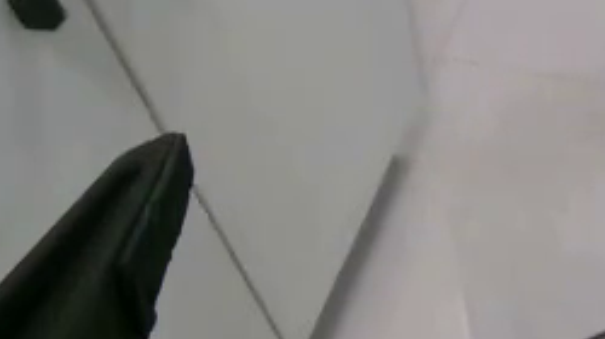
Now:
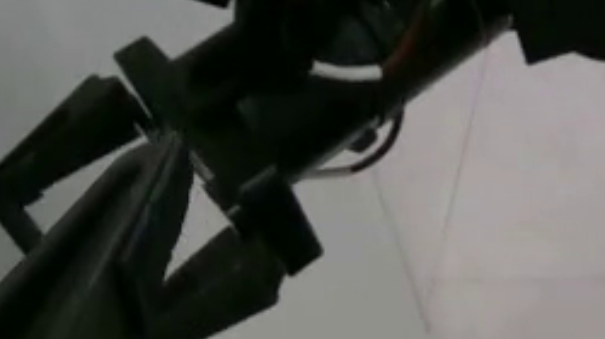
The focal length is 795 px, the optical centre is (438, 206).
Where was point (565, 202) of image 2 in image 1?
[572, 8]
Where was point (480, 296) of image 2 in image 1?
[477, 76]
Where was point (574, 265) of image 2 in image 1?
[566, 64]
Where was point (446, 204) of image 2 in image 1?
out of view
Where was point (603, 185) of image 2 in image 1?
out of view
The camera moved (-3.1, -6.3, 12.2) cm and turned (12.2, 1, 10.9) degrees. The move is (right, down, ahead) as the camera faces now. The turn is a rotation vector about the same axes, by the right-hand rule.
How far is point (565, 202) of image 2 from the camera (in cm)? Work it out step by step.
Match in image 1: (572, 8)
Lens distortion: small
Corrected for the turn = (572, 8) rotated by (-12.2, -1, -10.9) degrees = (531, 161)
Disparity in y = 161 - 202 = -41 px
Pixels from centre = 161 - 206 = -45 px
Depth = (focal length × move down - pixels from centre × move ahead) / disparity = (795 × (-6.3) - (-45) × 12.2) / (-41) = (-5008.5 - (-549)) / (-41) = -4459.5 / (-41) = 108.8 cm
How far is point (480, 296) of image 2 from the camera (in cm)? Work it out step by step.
Match in image 1: (477, 76)
Lens distortion: small
Corrected for the turn = (477, 76) rotated by (-12.2, -1, -10.9) degrees = (454, 242)
Disparity in y = 242 - 296 = -54 px
Pixels from centre = 242 - 206 = 36 px
Depth = (focal length × move down - pixels from centre × move ahead) / disparity = (795 × (-6.3) - 36 × 12.2) / (-54) = (-5008.5 - 439.2) / (-54) = -5447.7 / (-54) = 100.9 cm
